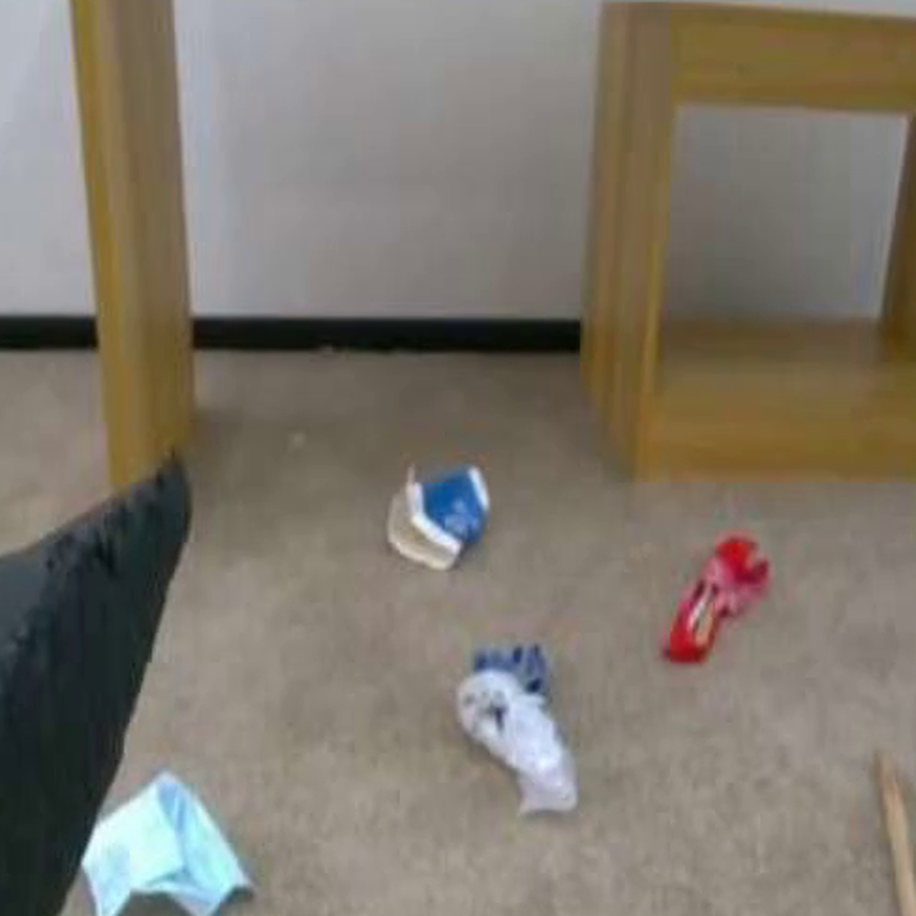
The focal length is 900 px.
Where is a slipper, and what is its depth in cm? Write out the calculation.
Location: (436, 519)
Endpoints: (389, 519), (485, 519)
Span in the image = 485 − 389 = 96 px
Actual span ≈ 11.4 cm
Depth = focal length × actual span ÷ span in the image = 900 × 11.4 ÷ 96 = 106.9 cm
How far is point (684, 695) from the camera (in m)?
0.866
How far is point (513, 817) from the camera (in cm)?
73.1
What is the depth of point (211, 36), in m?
1.486
